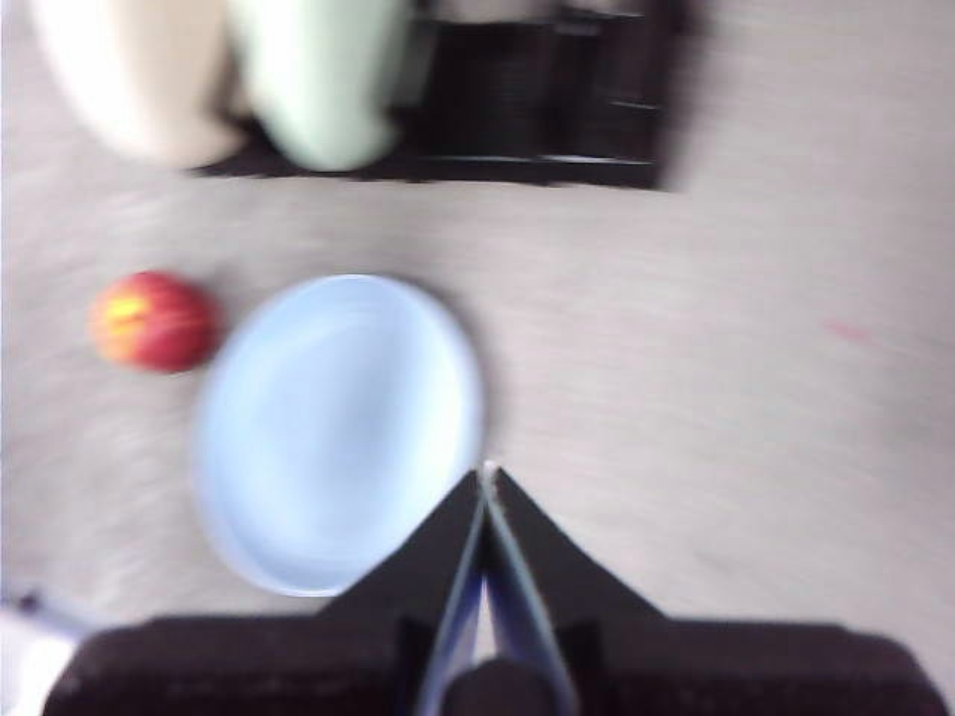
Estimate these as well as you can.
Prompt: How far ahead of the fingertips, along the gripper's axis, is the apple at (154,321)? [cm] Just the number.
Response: 31.1

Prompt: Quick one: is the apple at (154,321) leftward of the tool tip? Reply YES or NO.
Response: YES

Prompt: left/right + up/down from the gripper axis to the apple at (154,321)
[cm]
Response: 22.1 to the left, then 6.8 down

